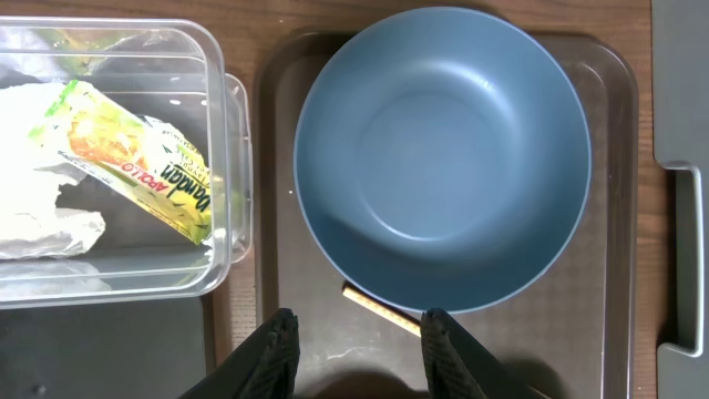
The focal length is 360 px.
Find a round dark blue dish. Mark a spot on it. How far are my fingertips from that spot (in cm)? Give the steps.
Where the fingertips would meet: pixel (353, 327), depth ≈ 9.5 cm
Round dark blue dish: pixel (441, 155), depth ≈ 28.3 cm
Ahead = object depth - fingertip depth = 28.3 - 9.5 = 18.8 cm
Right of the fingertips ≈ 6.7 cm
Down from the fingertips ≈ -6.9 cm
Straight-line distance = √(ahead² + right² + down²) = √(18.8² + 6.7² + (-6.9)²) = 21.1 cm
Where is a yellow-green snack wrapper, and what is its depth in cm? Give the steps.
Position in the image: (134, 153)
Edge pixels: (115, 190), (159, 121)
Span in pixels = √((159 - 115)² + (190 - 121)²) = 82 px
True span ≈ 5.5 cm
Depth = focal length · true span / span in pixels = 360 · 5.5 / 82 = 24.1 cm
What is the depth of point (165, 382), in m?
0.271
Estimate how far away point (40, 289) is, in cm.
17.7
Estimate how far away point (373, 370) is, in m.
0.285
